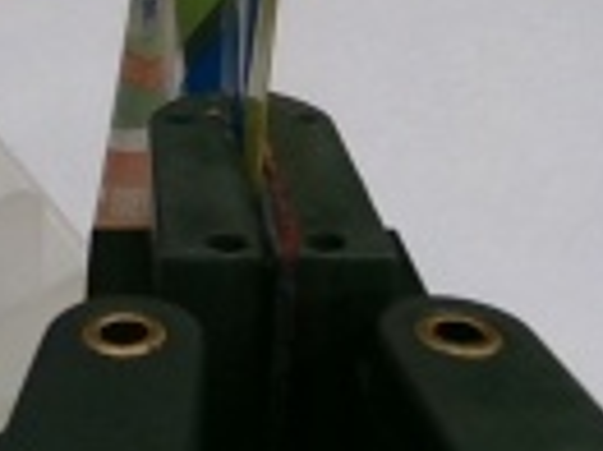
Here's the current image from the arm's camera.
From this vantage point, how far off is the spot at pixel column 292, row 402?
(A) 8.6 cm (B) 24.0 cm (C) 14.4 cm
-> A
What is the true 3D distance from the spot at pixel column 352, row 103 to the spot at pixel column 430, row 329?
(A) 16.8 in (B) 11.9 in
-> B
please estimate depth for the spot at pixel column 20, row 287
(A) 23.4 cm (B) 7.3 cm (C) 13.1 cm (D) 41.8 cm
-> A
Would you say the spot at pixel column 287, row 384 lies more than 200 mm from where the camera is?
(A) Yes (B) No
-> B
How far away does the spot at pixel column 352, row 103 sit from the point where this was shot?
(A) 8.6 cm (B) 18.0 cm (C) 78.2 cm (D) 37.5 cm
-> D
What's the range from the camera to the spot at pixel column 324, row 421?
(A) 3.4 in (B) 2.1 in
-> A
